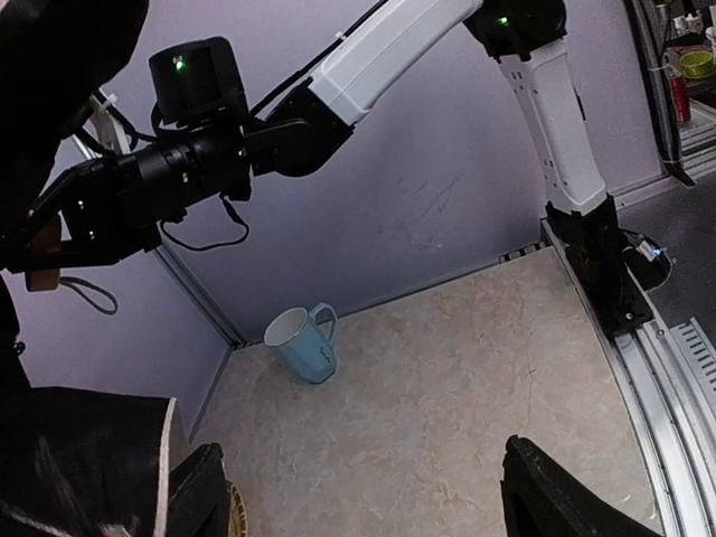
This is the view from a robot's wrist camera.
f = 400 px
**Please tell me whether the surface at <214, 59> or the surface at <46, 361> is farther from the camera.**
the surface at <46, 361>

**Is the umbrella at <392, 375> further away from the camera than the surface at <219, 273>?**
not found

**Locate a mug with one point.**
<300, 341>

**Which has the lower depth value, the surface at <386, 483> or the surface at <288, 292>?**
the surface at <386, 483>

